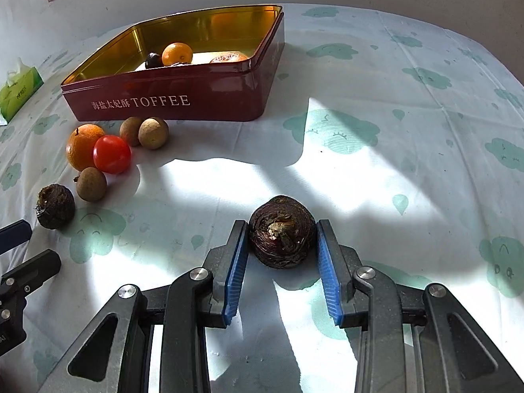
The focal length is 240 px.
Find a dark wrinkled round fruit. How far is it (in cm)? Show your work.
Position in the image: (282, 231)
Edge pixels: (257, 257), (306, 208)
Span in the image = sqrt((306 - 257)**2 + (257 - 208)**2) = 69 px
Actual span ~ 3.3 cm
Distance = focal length * actual span / span in the image = 240 * 3.3 / 69 = 11.5 cm
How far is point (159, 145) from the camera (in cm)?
16.8
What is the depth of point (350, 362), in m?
0.082
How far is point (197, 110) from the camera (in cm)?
18.4
